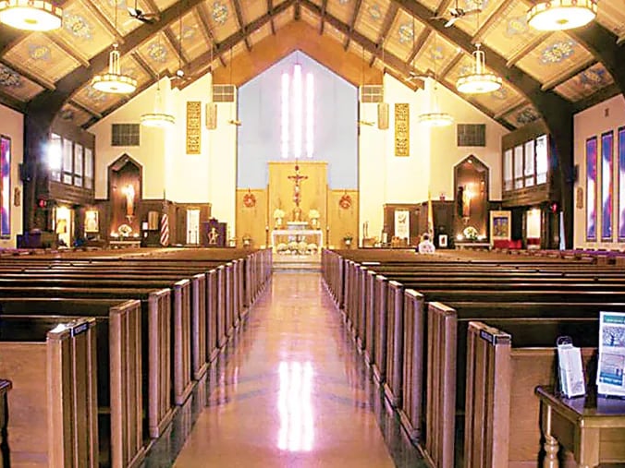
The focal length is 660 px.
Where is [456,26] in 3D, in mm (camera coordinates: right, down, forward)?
(3346, -4841, 15299)

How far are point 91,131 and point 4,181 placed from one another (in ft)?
20.2

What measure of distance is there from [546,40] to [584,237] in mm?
4668

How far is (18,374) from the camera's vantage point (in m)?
2.40

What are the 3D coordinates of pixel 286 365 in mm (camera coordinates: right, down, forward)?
(-210, 1048, 5236)

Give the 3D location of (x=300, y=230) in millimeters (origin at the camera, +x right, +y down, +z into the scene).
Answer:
(-399, -118, 20981)

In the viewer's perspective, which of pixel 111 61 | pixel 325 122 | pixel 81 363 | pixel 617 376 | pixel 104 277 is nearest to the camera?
pixel 617 376

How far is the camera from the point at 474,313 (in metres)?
3.17

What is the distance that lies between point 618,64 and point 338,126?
41.8 feet

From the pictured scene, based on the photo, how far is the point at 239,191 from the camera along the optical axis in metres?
22.6

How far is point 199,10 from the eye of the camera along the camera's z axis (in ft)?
53.9

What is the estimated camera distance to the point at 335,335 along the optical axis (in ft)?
22.1

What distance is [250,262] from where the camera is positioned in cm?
949

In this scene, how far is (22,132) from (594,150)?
13380 mm

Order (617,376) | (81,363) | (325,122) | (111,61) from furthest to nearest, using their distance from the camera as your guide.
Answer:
(325,122) → (111,61) → (81,363) → (617,376)

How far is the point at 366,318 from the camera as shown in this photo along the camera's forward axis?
19.0 ft

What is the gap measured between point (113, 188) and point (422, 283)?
17859 millimetres

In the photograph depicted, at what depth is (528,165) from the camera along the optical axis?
60.5 ft

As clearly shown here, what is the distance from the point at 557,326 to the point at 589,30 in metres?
10.9

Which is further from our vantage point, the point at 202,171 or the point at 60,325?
the point at 202,171

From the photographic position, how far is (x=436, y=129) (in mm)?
20899

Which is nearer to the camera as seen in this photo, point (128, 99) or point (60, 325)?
point (60, 325)
